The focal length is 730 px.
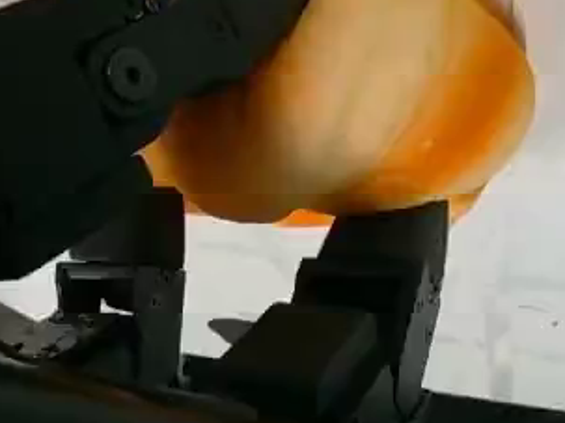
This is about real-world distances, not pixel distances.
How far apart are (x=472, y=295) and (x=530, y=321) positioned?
3.3cm

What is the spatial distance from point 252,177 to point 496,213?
0.120m

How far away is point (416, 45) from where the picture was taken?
0.127 metres

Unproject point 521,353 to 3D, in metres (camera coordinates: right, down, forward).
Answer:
(0.113, 0.067, 0.338)

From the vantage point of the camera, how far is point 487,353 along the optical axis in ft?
1.143

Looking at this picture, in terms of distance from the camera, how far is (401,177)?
0.421ft

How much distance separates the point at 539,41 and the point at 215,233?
0.544 ft

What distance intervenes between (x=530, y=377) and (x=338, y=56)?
29.6cm

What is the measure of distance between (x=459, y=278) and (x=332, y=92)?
6.68 inches

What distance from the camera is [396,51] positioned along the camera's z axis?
0.410ft

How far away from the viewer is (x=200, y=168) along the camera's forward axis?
5.17 inches

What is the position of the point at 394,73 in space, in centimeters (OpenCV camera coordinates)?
(1.9, -2.3, 12.5)

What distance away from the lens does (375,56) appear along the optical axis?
0.404ft

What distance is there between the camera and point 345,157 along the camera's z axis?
12.5 cm

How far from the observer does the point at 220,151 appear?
129 millimetres

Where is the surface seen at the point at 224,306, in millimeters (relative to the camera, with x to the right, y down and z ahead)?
(-29, 49, 373)

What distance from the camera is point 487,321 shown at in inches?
12.18
